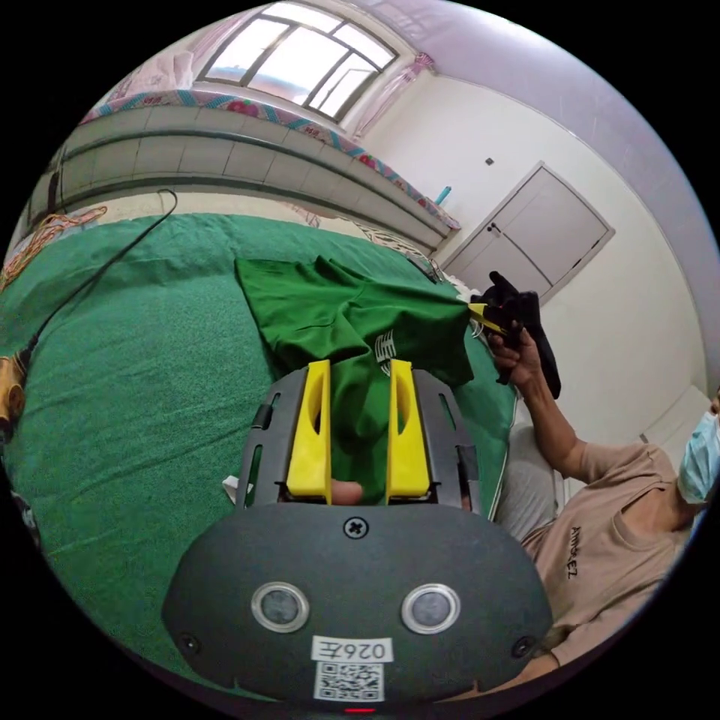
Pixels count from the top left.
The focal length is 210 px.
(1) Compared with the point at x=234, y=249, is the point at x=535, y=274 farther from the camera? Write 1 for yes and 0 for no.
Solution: 1
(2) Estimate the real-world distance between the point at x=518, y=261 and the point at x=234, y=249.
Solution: About 292.3 cm
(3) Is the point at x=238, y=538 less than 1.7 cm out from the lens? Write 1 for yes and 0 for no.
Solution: 0
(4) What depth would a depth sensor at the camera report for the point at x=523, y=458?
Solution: About 44.2 cm
